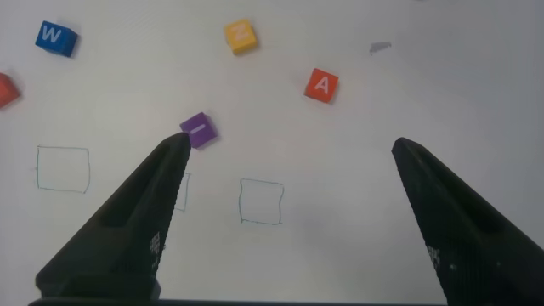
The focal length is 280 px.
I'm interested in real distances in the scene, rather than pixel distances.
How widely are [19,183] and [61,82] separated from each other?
123 mm

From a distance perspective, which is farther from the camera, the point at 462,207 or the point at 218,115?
the point at 218,115

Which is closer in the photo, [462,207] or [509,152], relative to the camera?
[462,207]

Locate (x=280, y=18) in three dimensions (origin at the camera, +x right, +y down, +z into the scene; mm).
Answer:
(13, -166, 330)

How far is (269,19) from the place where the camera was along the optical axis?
12.97 inches

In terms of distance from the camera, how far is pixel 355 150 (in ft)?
1.075

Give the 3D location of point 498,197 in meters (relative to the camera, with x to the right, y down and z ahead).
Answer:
(0.279, 0.051, 0.333)

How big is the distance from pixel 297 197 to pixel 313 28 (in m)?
0.203

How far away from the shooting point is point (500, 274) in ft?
0.215

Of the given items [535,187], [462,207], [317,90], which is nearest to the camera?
[462,207]

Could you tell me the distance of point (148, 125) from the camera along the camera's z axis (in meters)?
0.318

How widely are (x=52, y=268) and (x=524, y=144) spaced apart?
45.9cm

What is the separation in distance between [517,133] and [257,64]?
330mm

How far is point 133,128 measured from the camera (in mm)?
317

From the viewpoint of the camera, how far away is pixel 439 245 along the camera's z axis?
8.9 centimetres

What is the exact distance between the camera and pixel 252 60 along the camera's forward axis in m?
0.327

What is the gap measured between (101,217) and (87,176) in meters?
0.274

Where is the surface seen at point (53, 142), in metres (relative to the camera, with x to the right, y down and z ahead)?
(-0.248, -0.016, 0.312)

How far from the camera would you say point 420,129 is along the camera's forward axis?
0.332 meters

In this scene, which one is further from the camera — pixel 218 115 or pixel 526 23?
pixel 526 23

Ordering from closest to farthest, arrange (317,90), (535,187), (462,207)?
1. (462,207)
2. (317,90)
3. (535,187)

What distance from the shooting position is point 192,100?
322mm

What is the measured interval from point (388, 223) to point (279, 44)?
249mm
